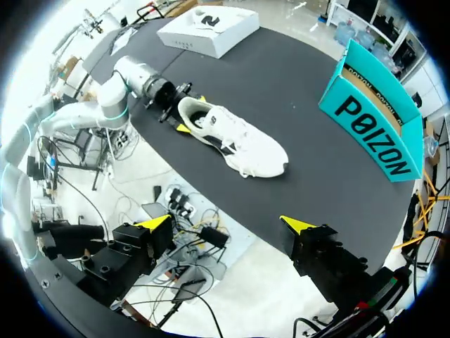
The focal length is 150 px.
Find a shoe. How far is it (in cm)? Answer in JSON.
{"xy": [249, 151], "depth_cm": 31.4}
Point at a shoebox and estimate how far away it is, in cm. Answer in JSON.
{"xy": [205, 39], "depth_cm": 36.5}
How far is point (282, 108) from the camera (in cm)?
38.3
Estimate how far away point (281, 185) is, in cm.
36.0
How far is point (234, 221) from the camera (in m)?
1.010
